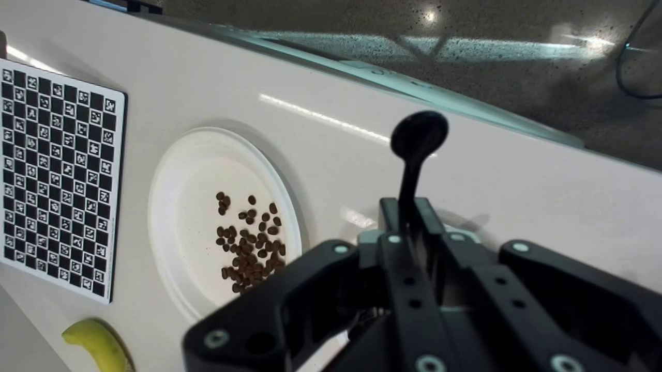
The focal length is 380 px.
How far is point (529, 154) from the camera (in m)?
0.235
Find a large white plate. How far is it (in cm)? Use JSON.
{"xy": [192, 217], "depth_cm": 41.5}
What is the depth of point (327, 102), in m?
0.310
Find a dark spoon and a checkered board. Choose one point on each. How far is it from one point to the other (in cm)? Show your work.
Dark spoon: pixel (419, 133), depth ≈ 14.1 cm
Checkered board: pixel (62, 180), depth ≈ 52.0 cm
Difference across the image ≈ 40.3 cm
Depth difference = 52.0 - 14.1 = 37.9 cm
Distance = √(difference across the image² + depth difference²) = √(40.3² + 37.9²) = 55.3 cm
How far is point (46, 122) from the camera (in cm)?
51.2
